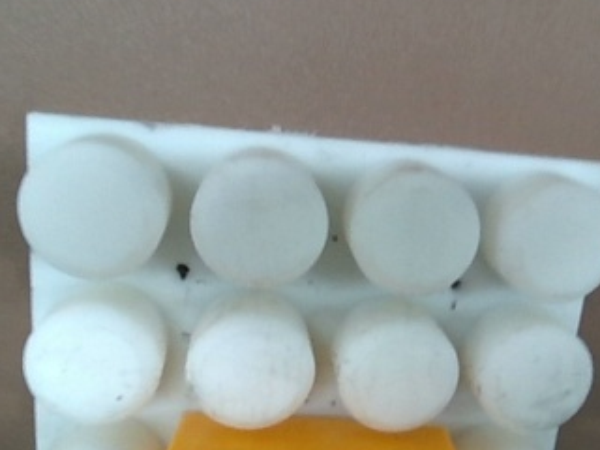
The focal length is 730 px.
From the look of it, the surface at x=261, y=134 is 160 millimeters from the camera.
From the look of it, the surface at x=36, y=83 is 158 millimeters from the camera.
From the look of it, the surface at x=467, y=334 is 169 millimeters from the camera.
